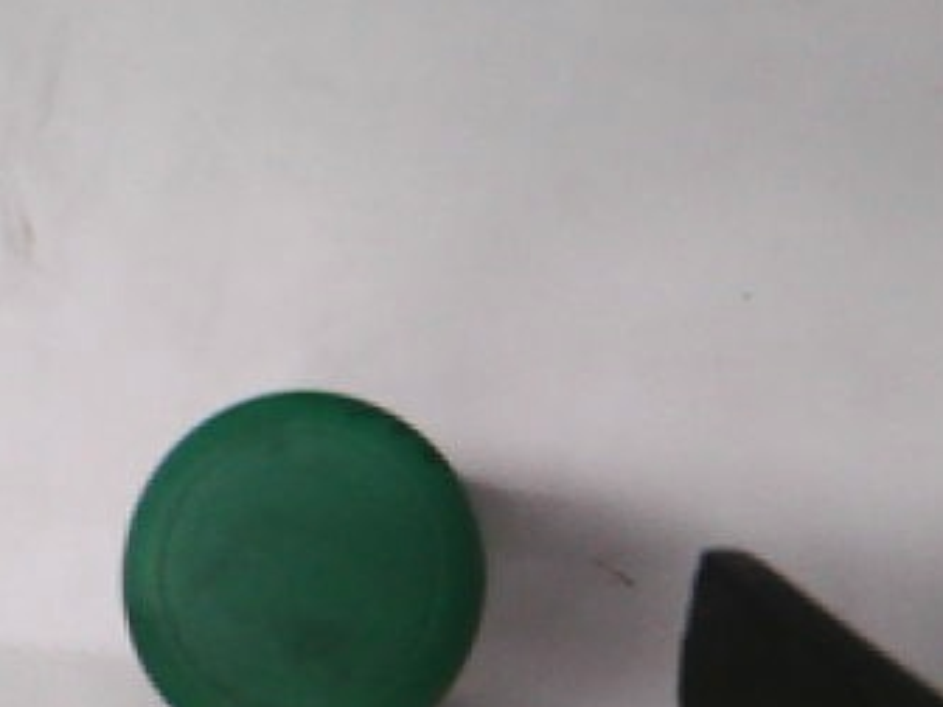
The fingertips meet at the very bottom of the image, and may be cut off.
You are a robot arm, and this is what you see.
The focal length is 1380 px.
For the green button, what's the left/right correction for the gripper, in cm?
For the green button: 0.3 centimeters to the left.
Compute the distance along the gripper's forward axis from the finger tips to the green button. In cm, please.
2.8 centimeters from the fingertips.
